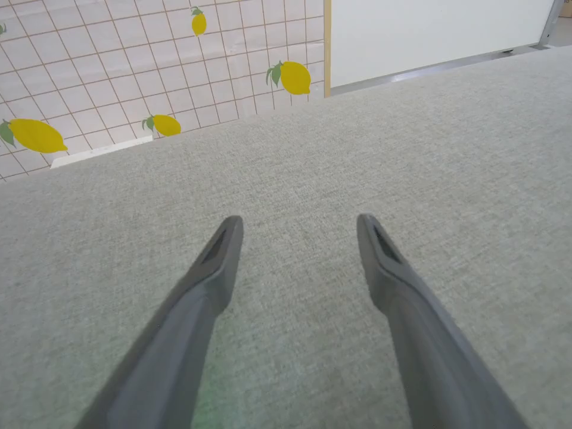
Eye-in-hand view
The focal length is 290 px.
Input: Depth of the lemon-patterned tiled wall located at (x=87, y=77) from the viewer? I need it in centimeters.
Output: 57.2 centimeters
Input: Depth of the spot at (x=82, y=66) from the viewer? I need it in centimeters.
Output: 55.7 centimeters
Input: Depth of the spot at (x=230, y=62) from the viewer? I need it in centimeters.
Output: 65.5 centimeters
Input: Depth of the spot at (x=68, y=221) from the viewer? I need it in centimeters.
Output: 15.0 centimeters
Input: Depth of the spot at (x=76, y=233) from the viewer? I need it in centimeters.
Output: 14.1 centimeters
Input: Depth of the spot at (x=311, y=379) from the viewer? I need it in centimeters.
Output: 8.4 centimeters
